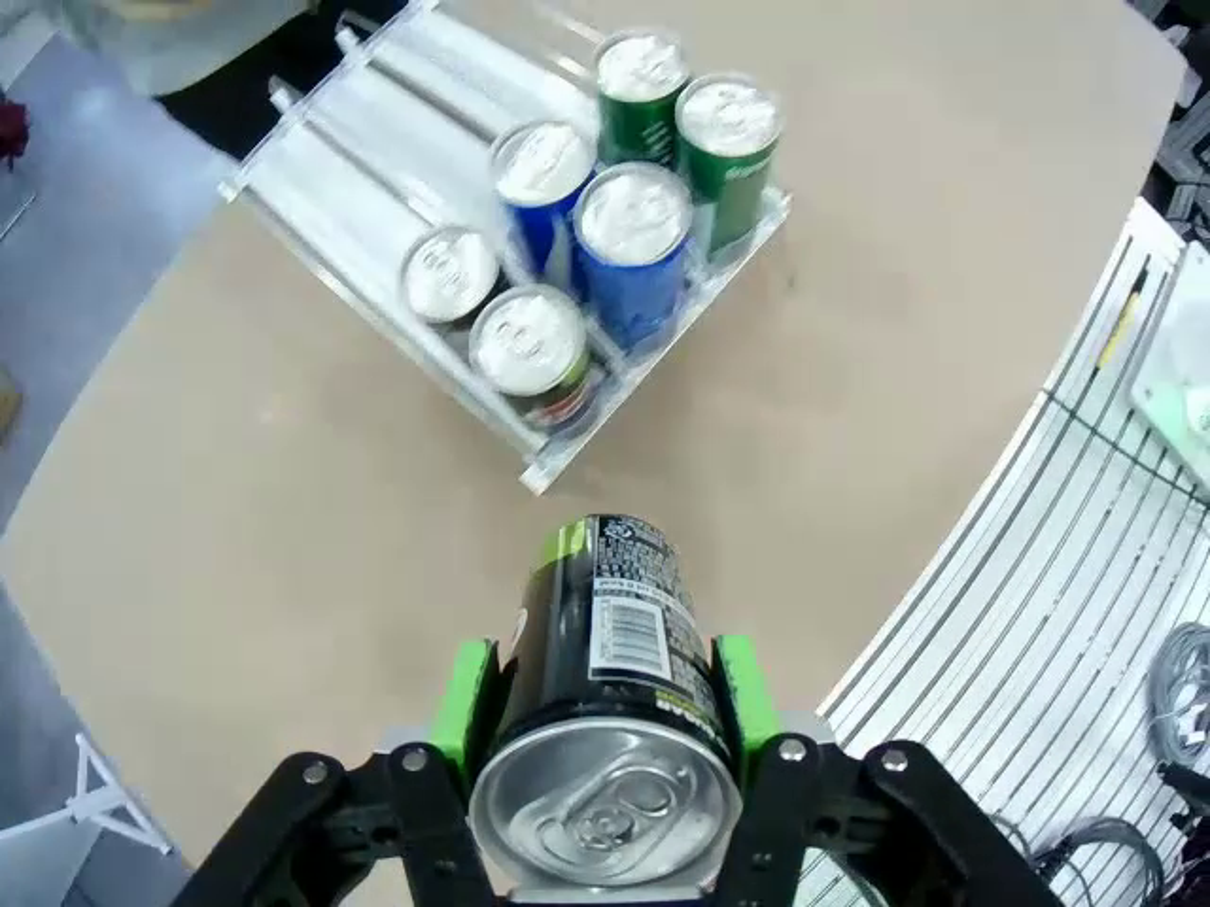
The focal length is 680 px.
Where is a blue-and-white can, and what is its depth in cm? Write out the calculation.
Location: (636, 208)
Edge pixels: (583, 256), (687, 256)
Span in pixels = 687 - 583 = 104 px
Real span ~ 4.9 cm
Depth = focal length * real span / span in pixels = 680 * 4.9 / 104 = 32.0 cm
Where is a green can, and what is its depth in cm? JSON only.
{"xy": [639, 61], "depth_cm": 31.1}
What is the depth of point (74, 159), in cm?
158.1
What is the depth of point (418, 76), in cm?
47.3
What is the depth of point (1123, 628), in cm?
50.3
